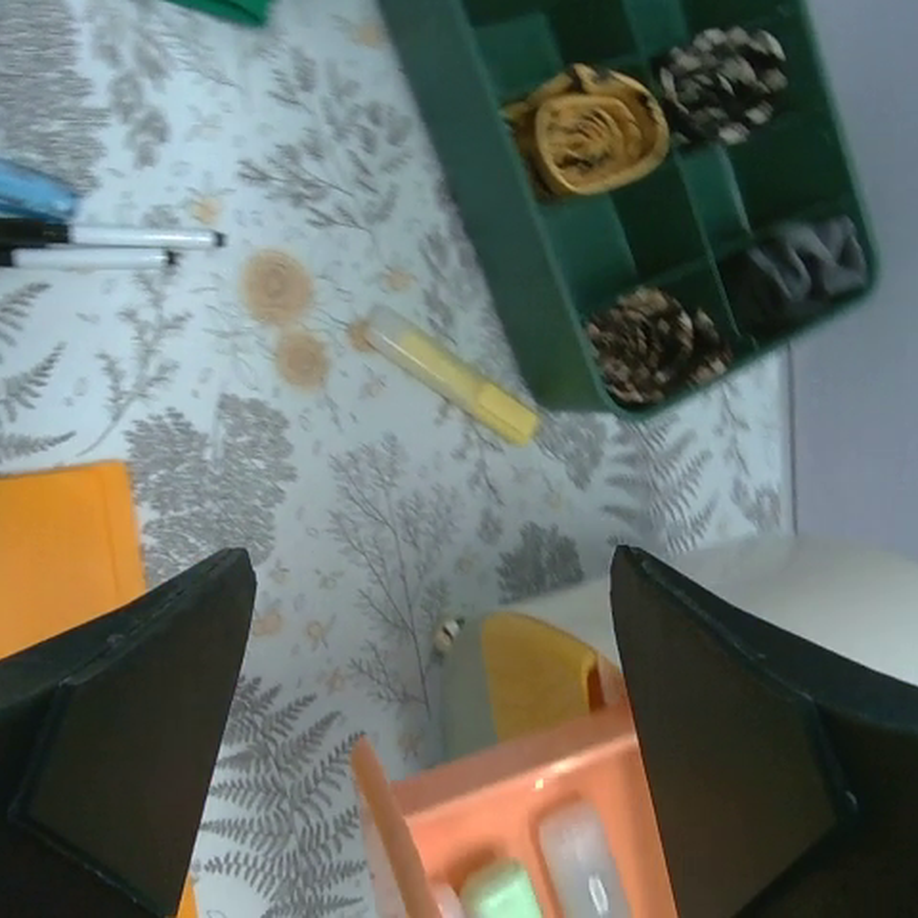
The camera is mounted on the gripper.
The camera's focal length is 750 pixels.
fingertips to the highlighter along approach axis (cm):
23.3
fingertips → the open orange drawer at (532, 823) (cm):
15.6
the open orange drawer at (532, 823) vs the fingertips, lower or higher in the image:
lower
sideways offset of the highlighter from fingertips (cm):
0.6 to the right
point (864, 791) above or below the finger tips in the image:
below
